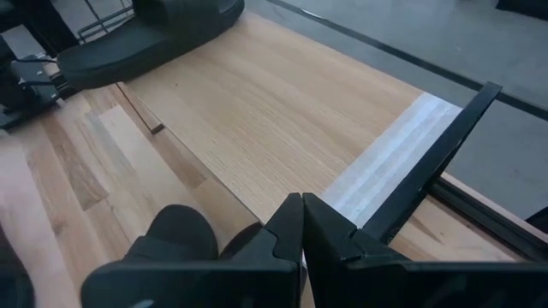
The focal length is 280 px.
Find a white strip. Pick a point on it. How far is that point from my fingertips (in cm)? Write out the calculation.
Where the fingertips would meet: pixel (302, 203), depth ≈ 10.9 cm
White strip: pixel (360, 189), depth ≈ 21.1 cm
Ahead = object depth - fingertip depth = 21.1 - 10.9 = 10.2 cm
Right of the fingertips ≈ 5.4 cm
Down from the fingertips ≈ 0.7 cm
Distance = sqrt(ahead^2 + right^2 + down^2) = sqrt(10.2^2 + 5.4^2 + 0.7^2) = 11.6 cm
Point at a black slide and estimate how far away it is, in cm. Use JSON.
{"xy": [174, 25], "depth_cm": 31.9}
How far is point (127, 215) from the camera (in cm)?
39.0
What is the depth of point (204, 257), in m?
0.307
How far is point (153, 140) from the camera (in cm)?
47.0
